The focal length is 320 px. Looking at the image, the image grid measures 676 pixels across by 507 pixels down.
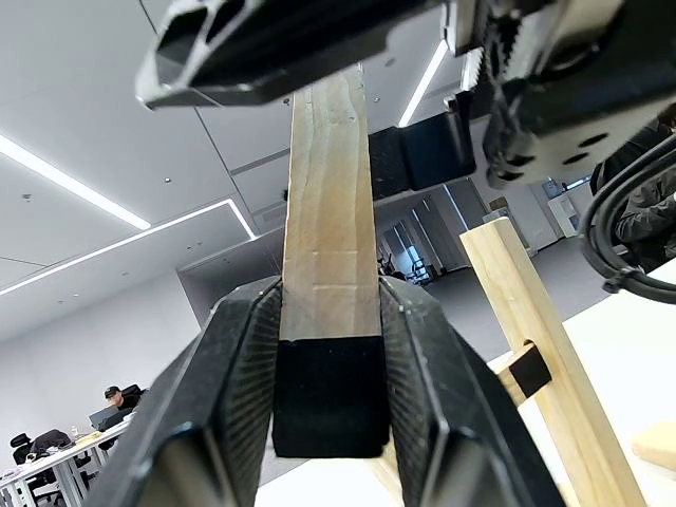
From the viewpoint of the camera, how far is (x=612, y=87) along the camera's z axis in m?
0.121

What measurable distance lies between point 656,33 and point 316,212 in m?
0.153

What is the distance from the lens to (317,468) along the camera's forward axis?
1.679 ft

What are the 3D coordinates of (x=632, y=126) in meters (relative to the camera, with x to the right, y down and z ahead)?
(0.117, -0.057, 0.126)

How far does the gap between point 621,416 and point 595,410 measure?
7.01 inches

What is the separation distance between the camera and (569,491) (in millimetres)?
280

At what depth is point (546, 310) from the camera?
0.229 m

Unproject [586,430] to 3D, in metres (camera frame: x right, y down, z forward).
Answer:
(0.165, 0.106, 0.212)

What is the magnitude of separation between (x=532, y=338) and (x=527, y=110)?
173 millimetres

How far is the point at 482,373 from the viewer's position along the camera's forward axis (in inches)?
2.48

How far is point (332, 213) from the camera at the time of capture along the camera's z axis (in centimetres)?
11.2

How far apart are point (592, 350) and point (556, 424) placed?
0.332m

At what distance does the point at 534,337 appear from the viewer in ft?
0.763

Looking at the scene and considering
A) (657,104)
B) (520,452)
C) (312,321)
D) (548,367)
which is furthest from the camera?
(548,367)

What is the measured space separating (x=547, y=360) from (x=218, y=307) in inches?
9.53

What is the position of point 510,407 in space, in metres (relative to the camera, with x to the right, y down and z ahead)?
(0.034, 0.027, 0.063)

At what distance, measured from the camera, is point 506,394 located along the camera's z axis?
0.209 feet

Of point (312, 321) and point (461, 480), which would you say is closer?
point (461, 480)

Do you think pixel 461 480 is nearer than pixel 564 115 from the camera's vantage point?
Yes

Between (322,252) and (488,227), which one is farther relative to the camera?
(488,227)

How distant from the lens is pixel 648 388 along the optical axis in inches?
13.68

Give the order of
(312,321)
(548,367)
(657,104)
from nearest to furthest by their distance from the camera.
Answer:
(312,321), (657,104), (548,367)

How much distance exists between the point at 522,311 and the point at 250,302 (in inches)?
9.07
